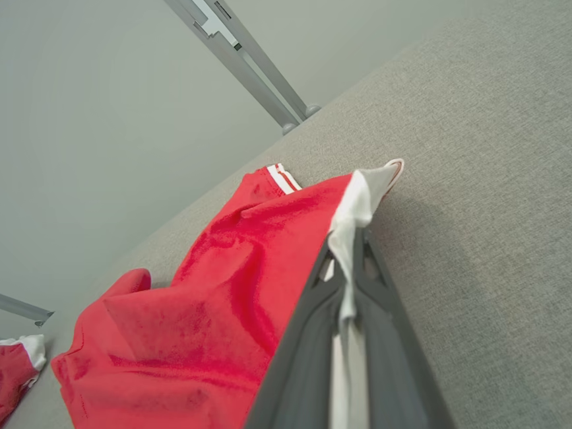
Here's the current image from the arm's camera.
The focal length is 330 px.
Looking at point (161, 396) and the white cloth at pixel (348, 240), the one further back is point (161, 396).
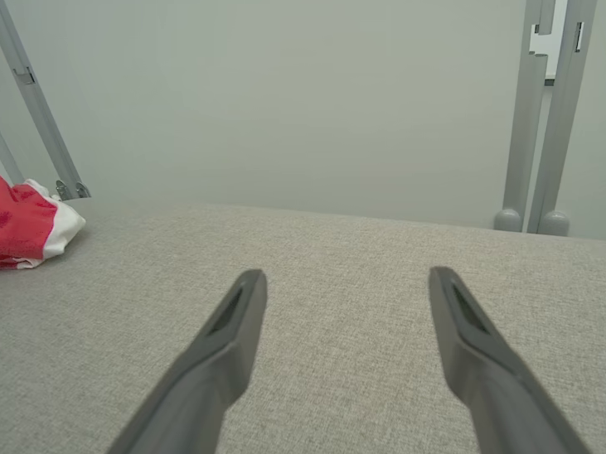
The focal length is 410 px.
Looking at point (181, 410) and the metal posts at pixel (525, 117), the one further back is the metal posts at pixel (525, 117).
